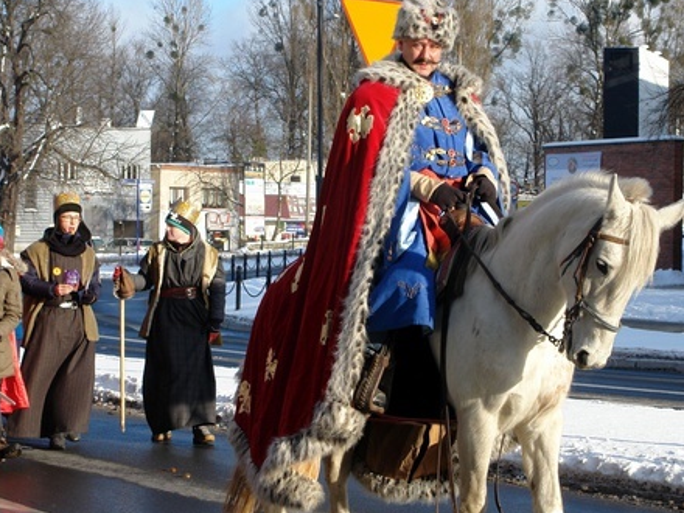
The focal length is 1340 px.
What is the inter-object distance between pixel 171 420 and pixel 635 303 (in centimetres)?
1998

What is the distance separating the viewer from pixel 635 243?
4.97 metres

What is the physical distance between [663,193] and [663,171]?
63 centimetres

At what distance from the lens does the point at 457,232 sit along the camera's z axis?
19.4 feet

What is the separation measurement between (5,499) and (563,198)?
15.1ft

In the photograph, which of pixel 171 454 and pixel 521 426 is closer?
pixel 521 426

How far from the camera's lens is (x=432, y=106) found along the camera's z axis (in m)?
6.03

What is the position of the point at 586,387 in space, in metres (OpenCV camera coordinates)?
(2.92, 1.57, 16.24)

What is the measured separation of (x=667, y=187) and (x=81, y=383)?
30.3 metres

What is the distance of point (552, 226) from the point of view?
537cm

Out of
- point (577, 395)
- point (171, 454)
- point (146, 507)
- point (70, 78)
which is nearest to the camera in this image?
point (146, 507)

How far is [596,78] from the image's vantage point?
6110 centimetres

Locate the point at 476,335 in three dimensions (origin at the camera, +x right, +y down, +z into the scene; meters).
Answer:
(0.55, 0.32, 5.50)

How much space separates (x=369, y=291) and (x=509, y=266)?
610 millimetres

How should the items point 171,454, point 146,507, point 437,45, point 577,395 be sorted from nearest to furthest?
1. point 437,45
2. point 146,507
3. point 171,454
4. point 577,395

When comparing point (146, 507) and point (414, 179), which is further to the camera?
point (146, 507)

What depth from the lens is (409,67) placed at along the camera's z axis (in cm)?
618

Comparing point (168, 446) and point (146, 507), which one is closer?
point (146, 507)

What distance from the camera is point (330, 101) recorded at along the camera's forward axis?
44429 millimetres

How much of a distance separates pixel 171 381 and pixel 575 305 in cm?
616

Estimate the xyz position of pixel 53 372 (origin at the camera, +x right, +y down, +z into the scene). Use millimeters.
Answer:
(-2260, 908, 10384)

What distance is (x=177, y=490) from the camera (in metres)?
8.77

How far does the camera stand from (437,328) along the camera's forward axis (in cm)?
574
